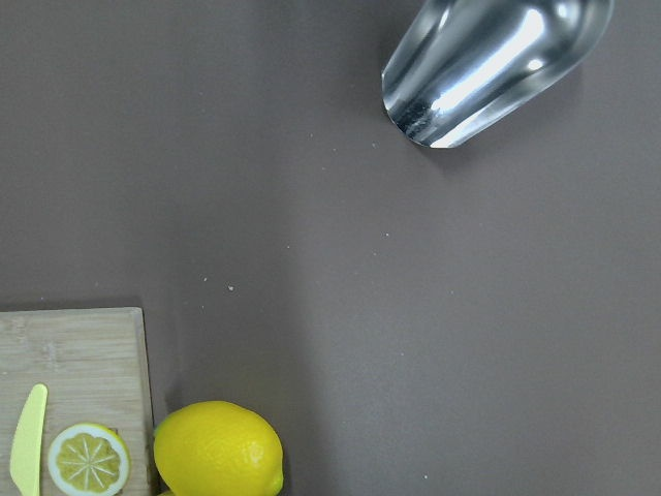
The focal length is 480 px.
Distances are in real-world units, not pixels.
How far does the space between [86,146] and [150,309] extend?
12.6cm

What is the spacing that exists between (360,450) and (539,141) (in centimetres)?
25.2

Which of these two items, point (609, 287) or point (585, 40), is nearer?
point (585, 40)

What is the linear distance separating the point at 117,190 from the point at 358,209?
174mm

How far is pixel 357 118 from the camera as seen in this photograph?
0.33 m

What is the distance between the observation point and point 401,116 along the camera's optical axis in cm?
31.9

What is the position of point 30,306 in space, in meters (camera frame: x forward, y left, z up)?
(0.354, 0.224, -0.045)

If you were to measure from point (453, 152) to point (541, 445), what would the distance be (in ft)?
0.72

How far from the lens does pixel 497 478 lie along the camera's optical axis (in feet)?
1.14

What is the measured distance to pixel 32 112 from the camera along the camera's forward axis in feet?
1.12

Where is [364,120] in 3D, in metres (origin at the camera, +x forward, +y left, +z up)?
(0.330, -0.022, 0.087)

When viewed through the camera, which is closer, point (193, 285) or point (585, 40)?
point (585, 40)

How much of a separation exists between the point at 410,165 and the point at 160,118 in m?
0.18

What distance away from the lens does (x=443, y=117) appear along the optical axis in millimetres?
312

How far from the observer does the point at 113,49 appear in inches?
13.20

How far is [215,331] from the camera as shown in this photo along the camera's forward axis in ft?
1.15

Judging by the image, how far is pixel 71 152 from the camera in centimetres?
34.3

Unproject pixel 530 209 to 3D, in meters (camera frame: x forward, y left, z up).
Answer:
(0.328, -0.136, 0.026)

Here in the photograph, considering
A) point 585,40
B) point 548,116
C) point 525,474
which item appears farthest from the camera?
point 525,474

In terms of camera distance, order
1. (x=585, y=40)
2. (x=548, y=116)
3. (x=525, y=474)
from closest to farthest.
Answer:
(x=585, y=40) < (x=548, y=116) < (x=525, y=474)

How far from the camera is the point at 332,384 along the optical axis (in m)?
0.35

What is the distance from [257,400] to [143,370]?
8.5 centimetres
